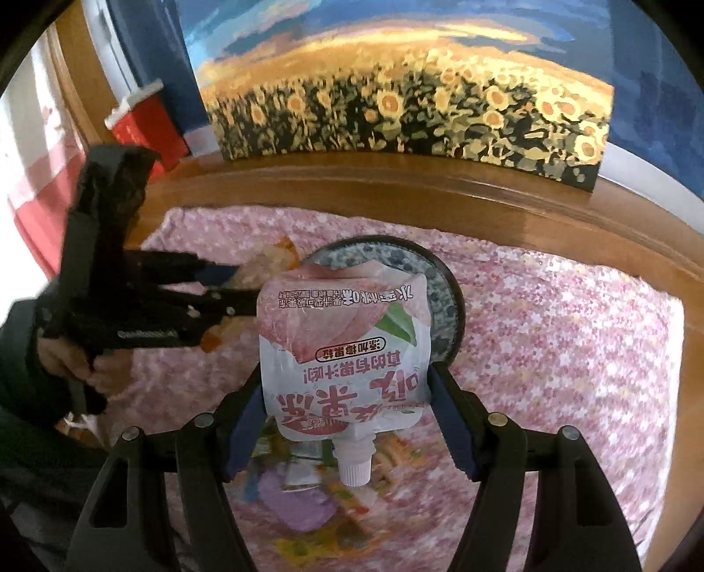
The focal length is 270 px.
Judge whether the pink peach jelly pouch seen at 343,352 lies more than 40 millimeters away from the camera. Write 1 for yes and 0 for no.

1

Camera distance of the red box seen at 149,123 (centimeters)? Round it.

Roughly 36 centimeters.

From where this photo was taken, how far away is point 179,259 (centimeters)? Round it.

Point 179,259 sits about 19 centimeters away.

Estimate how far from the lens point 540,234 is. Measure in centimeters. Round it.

Close to 21 centimeters.

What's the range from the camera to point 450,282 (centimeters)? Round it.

It's 23 centimeters away.

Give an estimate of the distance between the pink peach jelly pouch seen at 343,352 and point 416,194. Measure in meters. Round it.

Approximately 0.19 meters.

